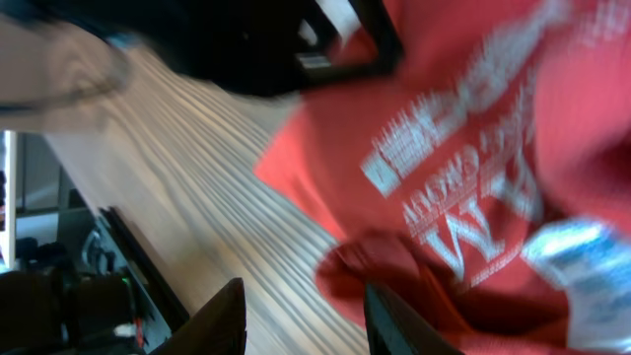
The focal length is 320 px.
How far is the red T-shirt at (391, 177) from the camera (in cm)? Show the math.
Physical size ~ 19.4 cm
Edge pixels: (259, 177), (577, 177)
Apparent size = 577 - 259 = 318 px
Depth = focal length * physical size / apparent size = 320 * 19.4 / 318 = 19.5 cm
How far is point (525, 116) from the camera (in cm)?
14.1
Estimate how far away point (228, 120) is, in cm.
28.5
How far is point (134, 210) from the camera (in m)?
0.415
